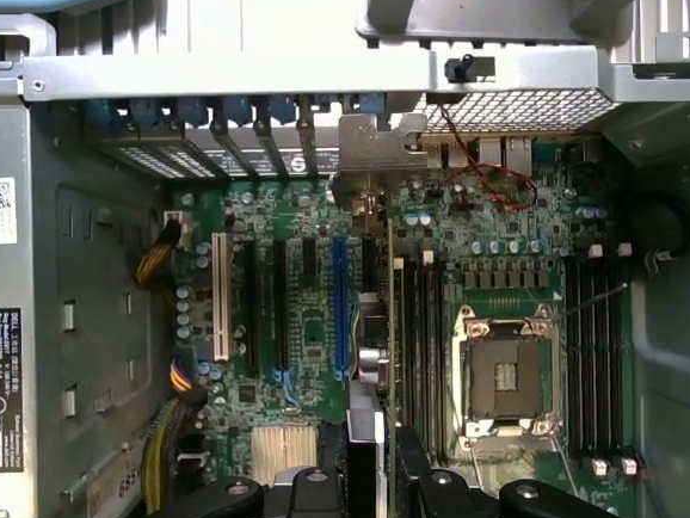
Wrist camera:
Now determine: the point at <436, 136> or the point at <666, 94>, which is farther from the camera?
the point at <436, 136>
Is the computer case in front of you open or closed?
open
Please report the distance between the lens and the open processor socket at <503, 375>. Give it in cm.
33.3 centimeters
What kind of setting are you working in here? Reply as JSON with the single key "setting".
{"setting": "inside a desktop computer case"}
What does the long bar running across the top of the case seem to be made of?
It seems to be made of silvery metal.
Measure how far the open processor socket at <503, 375> and the point at <257, 252> are from each other. Give it in cm.
19.3 centimeters
